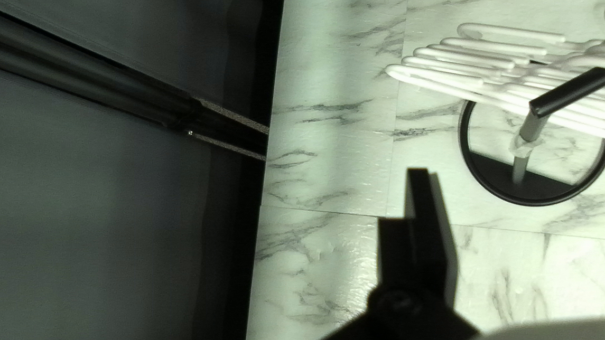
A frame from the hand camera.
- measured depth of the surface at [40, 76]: 21.4 in
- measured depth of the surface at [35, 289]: 21.5 in
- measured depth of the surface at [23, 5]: 20.5 in
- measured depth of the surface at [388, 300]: 4.2 in
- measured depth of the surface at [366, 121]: 26.7 in
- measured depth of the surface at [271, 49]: 30.0 in
